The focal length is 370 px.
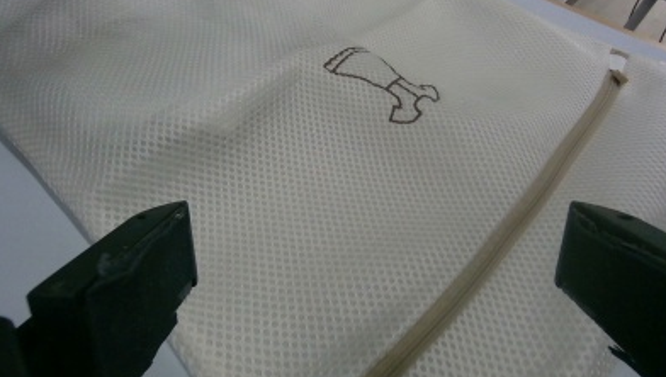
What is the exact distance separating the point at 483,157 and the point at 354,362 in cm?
13.8

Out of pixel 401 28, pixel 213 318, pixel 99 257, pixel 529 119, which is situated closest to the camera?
pixel 99 257

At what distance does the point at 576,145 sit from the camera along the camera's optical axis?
0.23m

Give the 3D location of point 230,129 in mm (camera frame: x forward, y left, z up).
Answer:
(207, 57, 33)

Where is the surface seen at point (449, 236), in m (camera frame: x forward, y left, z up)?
(0.193, -0.061, -0.026)

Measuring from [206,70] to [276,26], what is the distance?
0.07 metres

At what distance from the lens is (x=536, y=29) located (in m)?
0.31

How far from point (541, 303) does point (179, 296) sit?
0.538 ft

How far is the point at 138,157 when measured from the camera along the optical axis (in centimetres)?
19.1

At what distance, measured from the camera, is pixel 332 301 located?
0.17 metres

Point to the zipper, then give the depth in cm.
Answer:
[508, 235], 19.4 cm

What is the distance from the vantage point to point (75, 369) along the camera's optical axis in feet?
0.19

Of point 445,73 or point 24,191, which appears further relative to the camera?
point 445,73

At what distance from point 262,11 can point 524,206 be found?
22.5cm

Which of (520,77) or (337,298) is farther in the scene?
(520,77)

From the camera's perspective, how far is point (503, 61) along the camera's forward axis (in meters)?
0.29

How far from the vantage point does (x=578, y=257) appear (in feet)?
0.26

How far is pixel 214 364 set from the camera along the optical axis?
0.510 ft
